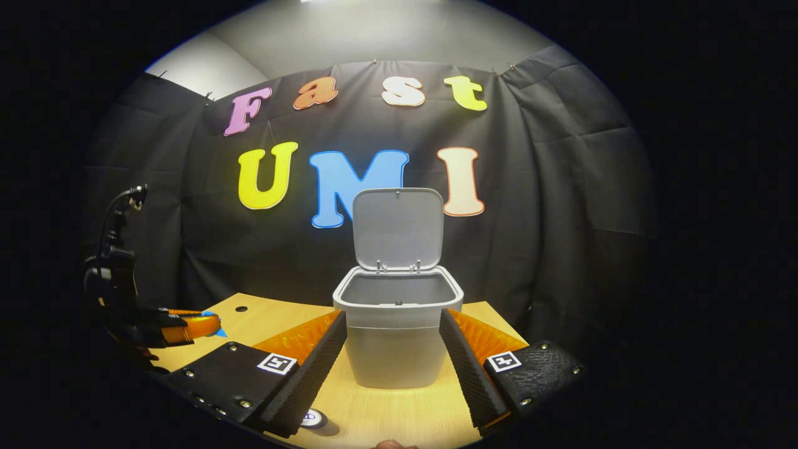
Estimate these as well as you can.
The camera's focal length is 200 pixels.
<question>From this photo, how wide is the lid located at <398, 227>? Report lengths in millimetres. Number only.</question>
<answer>198</answer>
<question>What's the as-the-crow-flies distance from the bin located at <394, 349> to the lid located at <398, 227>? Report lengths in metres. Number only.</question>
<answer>0.275</answer>
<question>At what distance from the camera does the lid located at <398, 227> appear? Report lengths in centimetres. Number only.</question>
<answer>42.8</answer>
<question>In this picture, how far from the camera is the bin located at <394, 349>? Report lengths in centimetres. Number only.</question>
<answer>25.7</answer>
